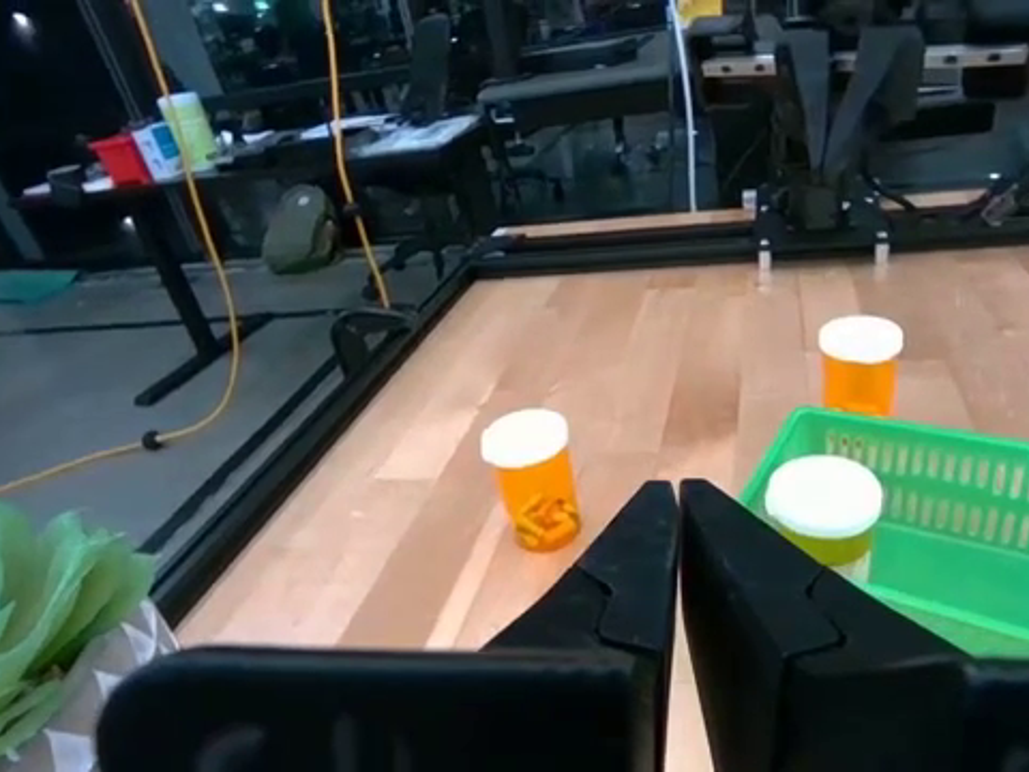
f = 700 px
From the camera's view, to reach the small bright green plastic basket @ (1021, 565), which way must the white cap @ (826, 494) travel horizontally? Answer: Right
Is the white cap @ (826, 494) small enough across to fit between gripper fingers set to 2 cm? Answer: No
